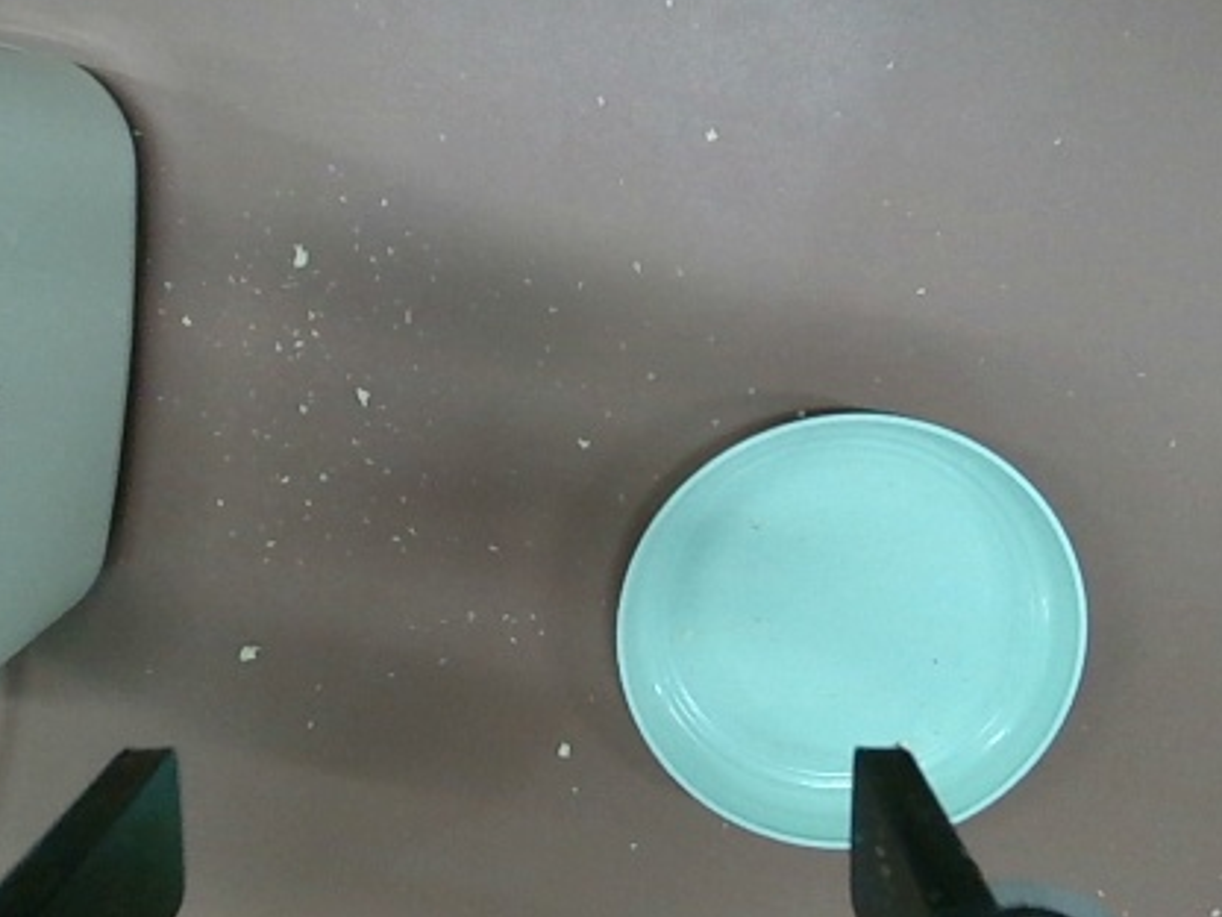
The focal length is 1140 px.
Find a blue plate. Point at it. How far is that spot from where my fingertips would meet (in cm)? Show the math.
Where the fingertips would meet: pixel (519, 772), depth ~ 16.4 cm
Blue plate: pixel (853, 580), depth ~ 50.0 cm
Forward = object depth - fingertip depth = 50.0 - 16.4 = 33.6 cm
Right of the fingertips ~ 12.6 cm
Down from the fingertips ~ 4.3 cm
Straight-line distance = sqrt(forward**2 + right**2 + down**2) = sqrt(33.6**2 + 12.6**2 + 4.3**2) = 36.1 cm
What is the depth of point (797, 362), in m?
0.488
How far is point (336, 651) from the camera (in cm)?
52.1
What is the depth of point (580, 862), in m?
0.536
